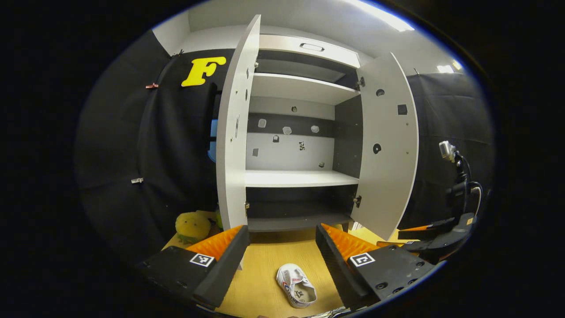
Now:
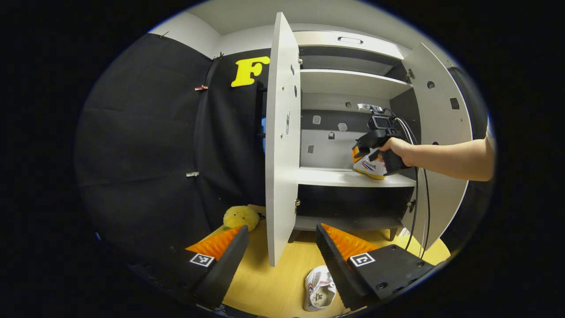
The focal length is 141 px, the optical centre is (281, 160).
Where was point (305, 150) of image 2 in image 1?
[250, 153]
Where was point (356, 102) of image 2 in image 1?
[302, 106]
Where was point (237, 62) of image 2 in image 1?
[193, 61]
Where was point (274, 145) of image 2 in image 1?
[225, 149]
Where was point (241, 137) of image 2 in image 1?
[185, 140]
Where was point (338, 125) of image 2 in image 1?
[283, 128]
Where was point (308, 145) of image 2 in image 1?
[253, 149]
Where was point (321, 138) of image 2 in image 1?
[265, 141]
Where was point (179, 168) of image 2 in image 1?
[125, 174]
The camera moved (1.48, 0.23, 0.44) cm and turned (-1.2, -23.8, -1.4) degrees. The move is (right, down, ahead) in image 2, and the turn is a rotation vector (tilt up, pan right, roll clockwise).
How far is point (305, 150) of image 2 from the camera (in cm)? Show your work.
In image 1: (250, 153)
Lens distortion: small
Without the rotation = (250, 153) rotated by (1.2, 23.8, 1.4) degrees = (310, 150)
Disparity in x = 310 − 305 = 5 px, too small to triangulate
Estimated depth ≈ 71.5 cm
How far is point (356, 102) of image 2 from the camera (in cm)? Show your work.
In image 1: (302, 106)
Lens distortion: too large to triangulate
Estimated depth ≈ 60.6 cm
